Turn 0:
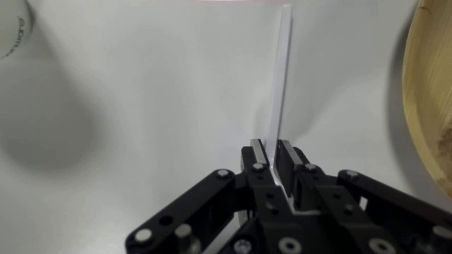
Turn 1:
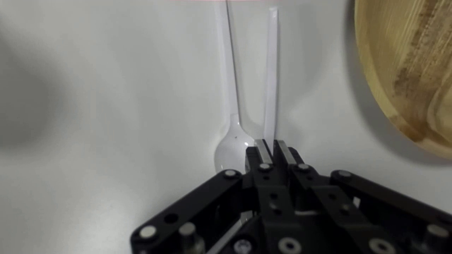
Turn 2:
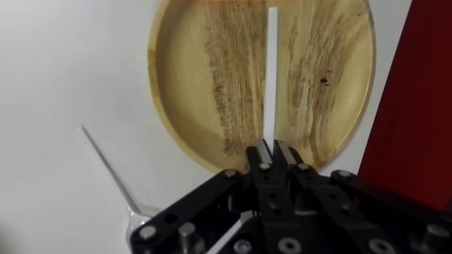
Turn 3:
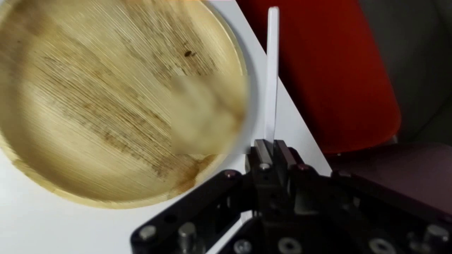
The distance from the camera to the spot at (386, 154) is 0.423 meters.
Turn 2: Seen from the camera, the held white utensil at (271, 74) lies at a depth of 0.165 meters.
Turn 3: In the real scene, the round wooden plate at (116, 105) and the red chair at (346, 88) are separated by 0.349 meters, point to point.
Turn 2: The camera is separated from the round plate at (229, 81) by 0.264 meters.
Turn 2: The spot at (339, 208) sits 0.088 meters from the camera.
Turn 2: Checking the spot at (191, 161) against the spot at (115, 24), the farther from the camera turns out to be the spot at (191, 161).
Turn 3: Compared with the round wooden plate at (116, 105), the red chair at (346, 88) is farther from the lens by 0.135 meters.
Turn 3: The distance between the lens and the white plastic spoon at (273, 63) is 0.162 meters.
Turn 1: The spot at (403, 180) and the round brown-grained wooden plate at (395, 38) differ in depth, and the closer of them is the round brown-grained wooden plate at (395, 38).
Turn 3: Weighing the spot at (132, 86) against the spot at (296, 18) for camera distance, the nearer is the spot at (132, 86).
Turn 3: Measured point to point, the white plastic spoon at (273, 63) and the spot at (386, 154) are 0.375 meters apart.
